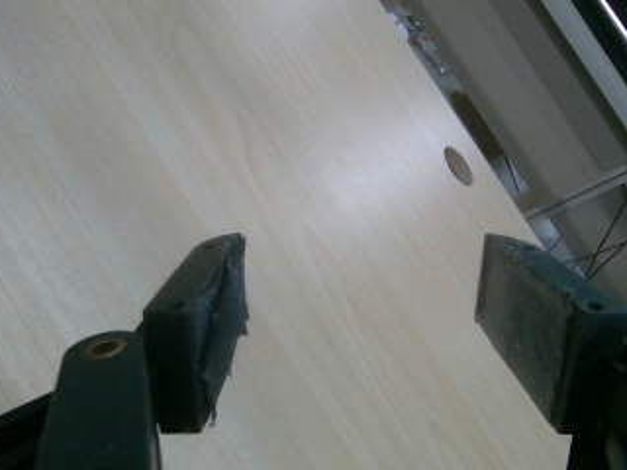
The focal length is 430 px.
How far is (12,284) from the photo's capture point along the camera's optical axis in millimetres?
159

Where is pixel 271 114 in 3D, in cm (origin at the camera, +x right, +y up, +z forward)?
(-2.9, 8.4, 29.8)

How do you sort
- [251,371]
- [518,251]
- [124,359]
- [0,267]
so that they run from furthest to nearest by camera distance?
[251,371], [0,267], [518,251], [124,359]

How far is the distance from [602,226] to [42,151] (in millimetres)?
948

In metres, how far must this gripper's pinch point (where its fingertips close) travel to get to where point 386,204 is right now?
0.24

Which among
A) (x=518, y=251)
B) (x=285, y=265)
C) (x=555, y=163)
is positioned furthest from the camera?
(x=555, y=163)

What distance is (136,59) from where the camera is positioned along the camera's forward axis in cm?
24.1

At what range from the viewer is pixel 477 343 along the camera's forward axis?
0.34 m

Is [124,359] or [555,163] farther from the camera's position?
[555,163]

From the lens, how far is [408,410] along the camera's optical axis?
0.864 ft

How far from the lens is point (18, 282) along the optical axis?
0.528 feet

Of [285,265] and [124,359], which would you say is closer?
[124,359]

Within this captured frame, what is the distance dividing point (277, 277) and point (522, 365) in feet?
0.56

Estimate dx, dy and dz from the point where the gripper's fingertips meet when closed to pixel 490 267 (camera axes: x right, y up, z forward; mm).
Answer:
(29, -1, -17)

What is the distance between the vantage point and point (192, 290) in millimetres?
74

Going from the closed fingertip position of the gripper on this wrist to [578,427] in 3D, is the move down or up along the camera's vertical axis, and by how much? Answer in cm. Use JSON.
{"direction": "down", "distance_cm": 2.6}

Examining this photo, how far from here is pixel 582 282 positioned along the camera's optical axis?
0.242 ft

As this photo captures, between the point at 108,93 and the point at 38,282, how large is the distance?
4.21 inches

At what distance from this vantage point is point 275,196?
0.27 metres

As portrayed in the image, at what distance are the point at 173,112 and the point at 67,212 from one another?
0.289ft

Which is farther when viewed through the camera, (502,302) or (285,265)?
(285,265)

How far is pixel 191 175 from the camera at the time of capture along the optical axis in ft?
0.76

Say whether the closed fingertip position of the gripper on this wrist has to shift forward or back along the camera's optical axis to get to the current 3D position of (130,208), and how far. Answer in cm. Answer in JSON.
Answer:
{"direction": "forward", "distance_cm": 8.9}

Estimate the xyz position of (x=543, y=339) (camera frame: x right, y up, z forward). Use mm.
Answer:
(41, -19, 75)

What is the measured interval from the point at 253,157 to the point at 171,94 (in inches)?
2.33

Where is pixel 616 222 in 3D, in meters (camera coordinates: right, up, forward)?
(0.589, 0.025, 0.810)

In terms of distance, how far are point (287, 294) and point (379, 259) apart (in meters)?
0.09
